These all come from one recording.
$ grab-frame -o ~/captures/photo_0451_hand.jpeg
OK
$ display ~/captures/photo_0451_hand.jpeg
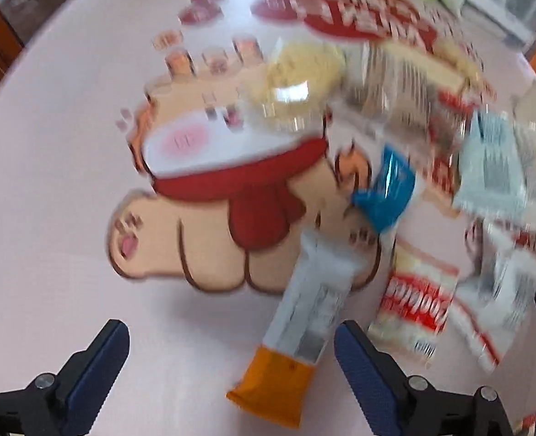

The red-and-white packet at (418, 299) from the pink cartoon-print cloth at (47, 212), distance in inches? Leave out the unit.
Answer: 11.7
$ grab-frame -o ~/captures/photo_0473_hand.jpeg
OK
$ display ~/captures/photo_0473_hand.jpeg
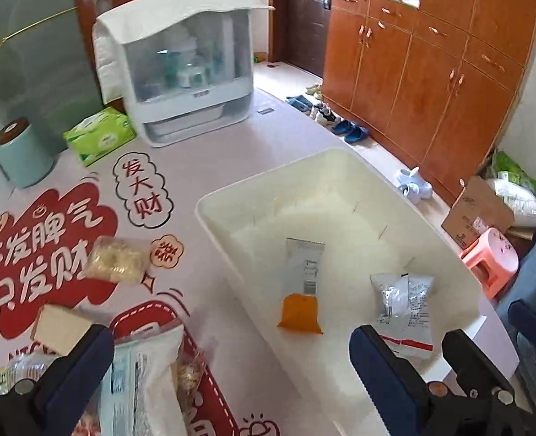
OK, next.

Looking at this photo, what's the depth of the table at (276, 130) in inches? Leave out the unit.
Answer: 22.0
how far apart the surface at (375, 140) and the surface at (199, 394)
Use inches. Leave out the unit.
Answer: 76.6
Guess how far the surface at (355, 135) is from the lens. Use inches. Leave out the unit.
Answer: 71.7
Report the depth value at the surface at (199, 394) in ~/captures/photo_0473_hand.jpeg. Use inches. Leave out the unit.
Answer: 9.5
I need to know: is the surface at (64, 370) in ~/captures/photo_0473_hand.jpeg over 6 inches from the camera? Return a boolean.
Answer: False
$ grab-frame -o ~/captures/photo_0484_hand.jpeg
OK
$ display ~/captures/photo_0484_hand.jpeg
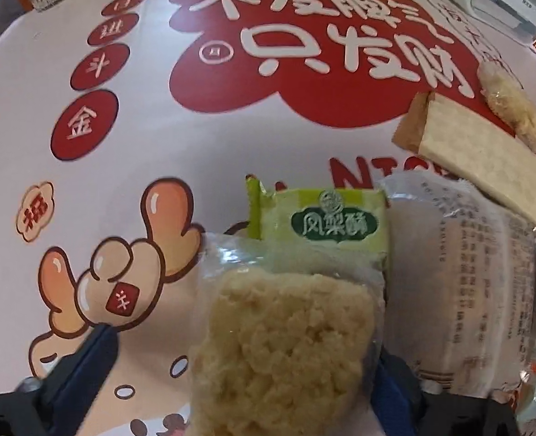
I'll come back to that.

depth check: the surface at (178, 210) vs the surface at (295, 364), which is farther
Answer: surface at (178, 210)
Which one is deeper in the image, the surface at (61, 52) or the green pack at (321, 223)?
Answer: surface at (61, 52)
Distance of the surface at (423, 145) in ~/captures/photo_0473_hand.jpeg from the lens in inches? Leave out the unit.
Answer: 59.8
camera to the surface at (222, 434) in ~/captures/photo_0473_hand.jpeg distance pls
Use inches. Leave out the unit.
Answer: 8.5
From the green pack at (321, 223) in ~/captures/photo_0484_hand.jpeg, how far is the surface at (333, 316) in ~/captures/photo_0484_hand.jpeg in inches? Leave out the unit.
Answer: 1.7
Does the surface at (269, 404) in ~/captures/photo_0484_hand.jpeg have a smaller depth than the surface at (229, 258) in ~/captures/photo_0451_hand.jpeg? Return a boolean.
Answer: True
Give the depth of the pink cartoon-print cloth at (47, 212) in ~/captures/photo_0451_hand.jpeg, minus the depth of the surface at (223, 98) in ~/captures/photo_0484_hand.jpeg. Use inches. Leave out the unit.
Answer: 1.2
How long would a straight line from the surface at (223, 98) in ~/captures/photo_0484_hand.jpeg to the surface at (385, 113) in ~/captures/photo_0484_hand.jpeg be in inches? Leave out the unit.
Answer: 3.9
